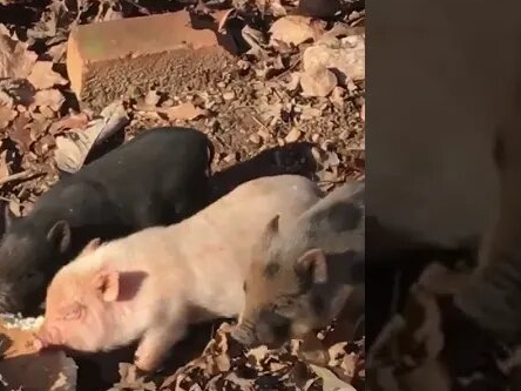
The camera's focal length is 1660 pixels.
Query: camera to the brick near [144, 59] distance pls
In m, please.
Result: 1.833
